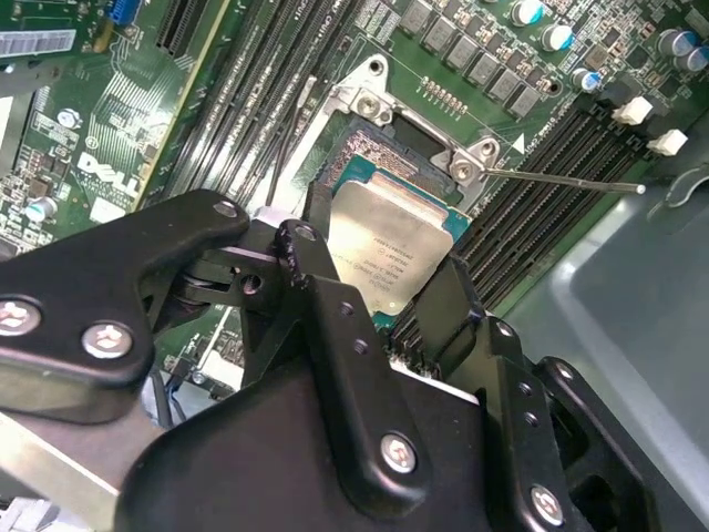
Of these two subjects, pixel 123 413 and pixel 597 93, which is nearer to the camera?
pixel 123 413

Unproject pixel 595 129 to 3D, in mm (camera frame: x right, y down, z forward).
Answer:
(97, -54, 173)

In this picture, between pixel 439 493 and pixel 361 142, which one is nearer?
pixel 439 493

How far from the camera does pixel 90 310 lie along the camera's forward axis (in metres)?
0.063

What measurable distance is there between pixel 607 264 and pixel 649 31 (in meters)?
0.090

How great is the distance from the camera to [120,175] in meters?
0.189

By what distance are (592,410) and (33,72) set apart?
0.184 metres

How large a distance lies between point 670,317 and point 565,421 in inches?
3.04

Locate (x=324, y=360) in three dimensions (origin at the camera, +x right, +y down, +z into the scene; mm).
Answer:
(-5, 16, 74)

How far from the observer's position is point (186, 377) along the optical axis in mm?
243

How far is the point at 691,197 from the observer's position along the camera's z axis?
0.548ft

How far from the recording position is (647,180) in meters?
0.186

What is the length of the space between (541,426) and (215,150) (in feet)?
0.510

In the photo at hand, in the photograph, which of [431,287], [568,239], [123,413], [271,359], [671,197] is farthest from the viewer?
[568,239]

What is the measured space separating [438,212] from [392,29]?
7.4 centimetres

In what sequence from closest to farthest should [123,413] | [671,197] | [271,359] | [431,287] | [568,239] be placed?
[123,413] → [271,359] → [431,287] → [671,197] → [568,239]

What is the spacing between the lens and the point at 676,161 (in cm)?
17.7

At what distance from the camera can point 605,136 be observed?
0.178 metres

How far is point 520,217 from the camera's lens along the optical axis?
0.193 m

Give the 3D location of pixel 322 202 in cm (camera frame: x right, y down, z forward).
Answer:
(-0.9, -1.9, 13.4)

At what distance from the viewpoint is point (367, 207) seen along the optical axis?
0.138 m
